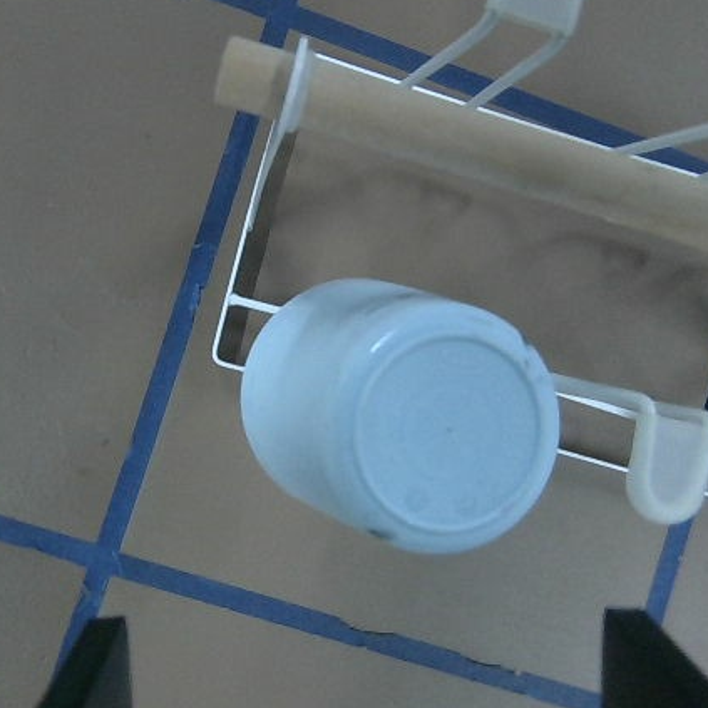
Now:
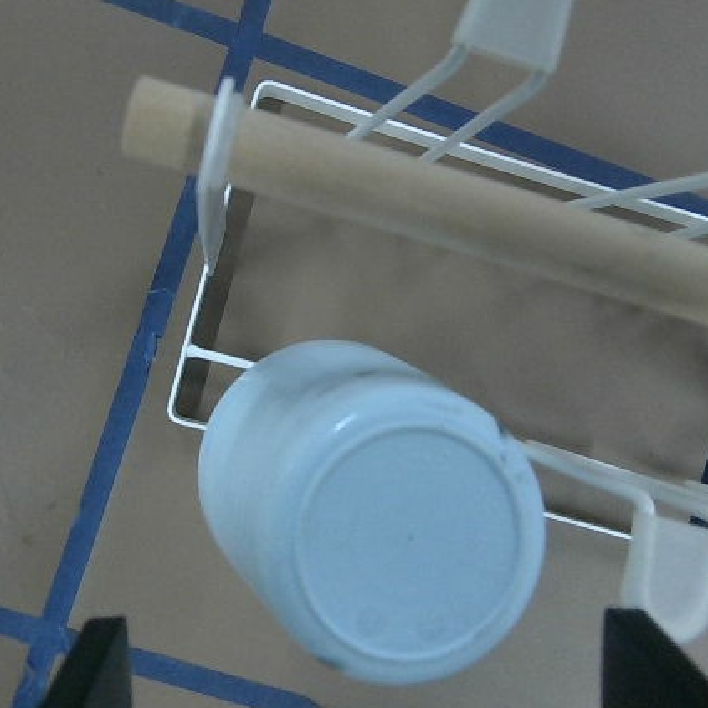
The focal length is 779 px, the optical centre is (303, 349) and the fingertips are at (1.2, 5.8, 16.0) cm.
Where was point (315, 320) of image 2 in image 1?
[345, 271]
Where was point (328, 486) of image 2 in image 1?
[382, 384]
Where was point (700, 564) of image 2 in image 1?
[694, 455]
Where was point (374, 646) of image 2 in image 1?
[418, 519]
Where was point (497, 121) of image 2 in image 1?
[515, 84]
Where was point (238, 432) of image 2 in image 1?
[292, 347]
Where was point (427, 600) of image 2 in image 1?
[463, 481]
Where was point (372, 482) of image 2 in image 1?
[418, 382]
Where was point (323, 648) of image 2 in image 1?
[376, 520]
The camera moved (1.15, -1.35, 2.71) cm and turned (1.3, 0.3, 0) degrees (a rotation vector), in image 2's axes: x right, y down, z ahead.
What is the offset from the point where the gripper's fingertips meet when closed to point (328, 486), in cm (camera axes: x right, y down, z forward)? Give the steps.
Same point in image 1: (382, 384)
Lens distortion: small
Corrected for the turn = (382, 384) rotated by (-1.3, -0.3, 0) degrees = (378, 402)
Parallax in y = 402 − 486 = -84 px
Pixels from centre = 402 − 349 = 53 px
Depth = (focal length × move down − pixels from centre × move ahead) / parallax = (779 × (-1.35) − 53 × 2.71) / (-84) = (-1051.65 − 143.63) / (-84) = -1195.28 / (-84) = 14.2 cm
Right of the camera = (x − centre x) × depth / focal length = (328 − 303) × 14.2 / 779 = 0.5 cm
Down from the camera = (y − centre y) × depth / focal length = (486 − 349) × 14.2 / 779 = 2.5 cm
From the fingertips = (right, down, depth) − fingertips = (0.5, 2.5, 14.2) − (1.2, 5.8, 16.0) = (-0.7, -3.3, -1.8) cm
Is that point where the fingertips would close? no
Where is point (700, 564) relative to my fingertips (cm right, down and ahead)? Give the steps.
Same point in image 1: (694, 455)
Lens distortion: small
Corrected for the turn = (694, 455) rotated by (-1.3, -0.3, 0) degrees = (690, 473)
Parallax in y = 473 − 564 = -91 px
Pixels from centre = 473 − 349 = 124 px
Depth = (focal length × move down − pixels from centre × move ahead) / parallax = (779 × (-1.35) − 124 × 2.71) / (-91) = (-1051.65 − 336.04) / (-91) = -1387.69 / (-91) = 15.2 cm
Right of the camera = (x − centre x) × depth / focal length = (700 − 303) × 15.2 / 779 = 7.7 cm
Down from the camera = (y − centre y) × depth / focal length = (564 − 349) × 15.2 / 779 = 4.2 cm
From the fingertips = (right, down, depth) − fingertips = (7.7, 4.2, 15.2) − (1.2, 5.8, 16.0) = (6.5, -1.6, -0.8) cm
Is that point where the fingertips would close? no
